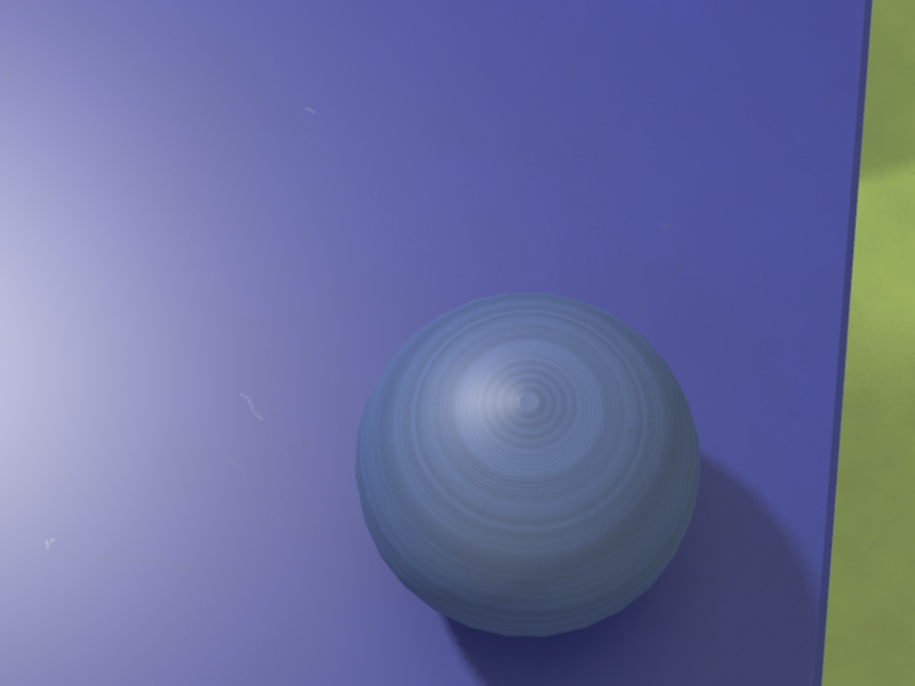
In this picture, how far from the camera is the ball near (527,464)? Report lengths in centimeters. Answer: 31.9 cm
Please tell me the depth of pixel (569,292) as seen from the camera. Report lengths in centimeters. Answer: 40.3 cm
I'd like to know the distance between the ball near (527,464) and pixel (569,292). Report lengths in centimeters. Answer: 9.1 cm
